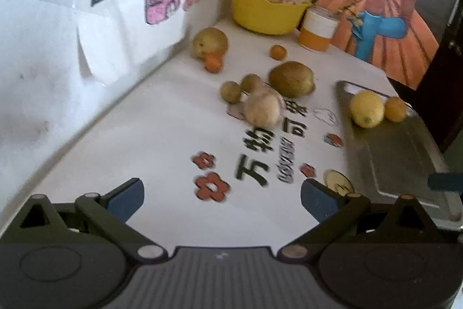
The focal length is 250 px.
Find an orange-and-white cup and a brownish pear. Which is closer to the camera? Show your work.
Orange-and-white cup: at (317, 28), depth ≈ 51.1 cm
Brownish pear: at (291, 78), depth ≈ 32.1 cm
Depths: 32.1 < 51.1
Answer: brownish pear
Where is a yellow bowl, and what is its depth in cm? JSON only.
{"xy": [264, 12], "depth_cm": 48.6}
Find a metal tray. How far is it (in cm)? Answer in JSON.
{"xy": [395, 155], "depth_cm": 29.1}
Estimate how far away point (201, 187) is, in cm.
20.1
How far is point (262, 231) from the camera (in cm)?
17.9
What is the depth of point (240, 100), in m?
0.308
